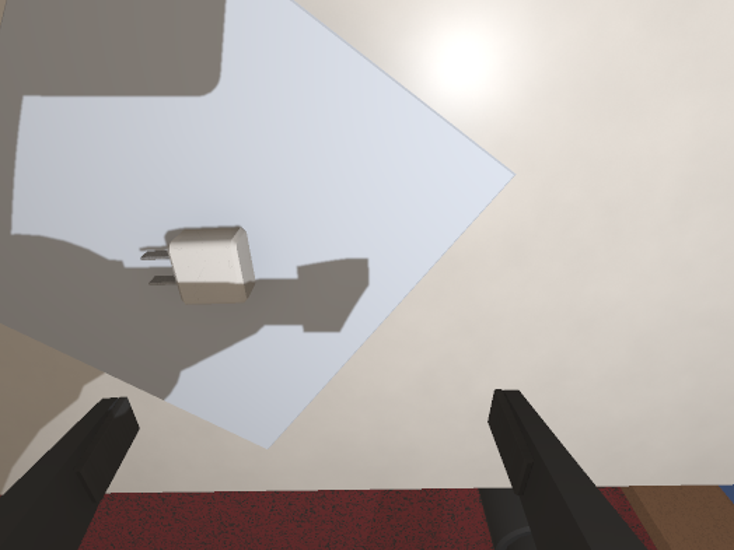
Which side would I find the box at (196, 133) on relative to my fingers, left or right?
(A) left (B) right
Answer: (A) left
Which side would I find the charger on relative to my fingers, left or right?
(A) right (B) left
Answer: (B) left
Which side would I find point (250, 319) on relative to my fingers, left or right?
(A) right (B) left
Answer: (B) left
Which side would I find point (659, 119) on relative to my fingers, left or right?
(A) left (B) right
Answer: (B) right
